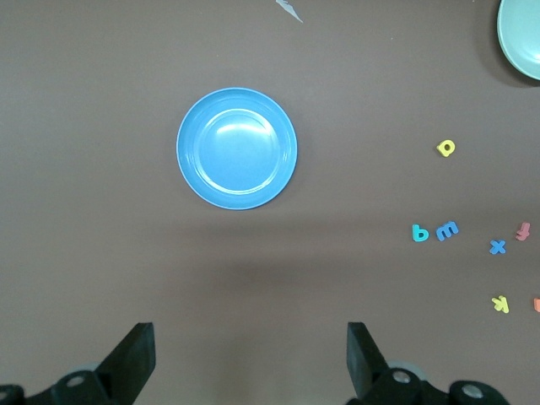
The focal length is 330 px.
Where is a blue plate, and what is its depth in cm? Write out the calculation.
Location: (237, 138)
Edges: (237, 88), (237, 209)
Size in pixels = 209 − 88 = 121 px
Physical size ≈ 19.8 cm
Depth = focal length × physical size ÷ size in pixels = 330 × 19.8 ÷ 121 = 54.0 cm
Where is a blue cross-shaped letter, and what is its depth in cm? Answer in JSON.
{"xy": [498, 245], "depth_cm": 58.5}
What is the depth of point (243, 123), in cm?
54.6
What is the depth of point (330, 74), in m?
0.539
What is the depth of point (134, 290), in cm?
59.8
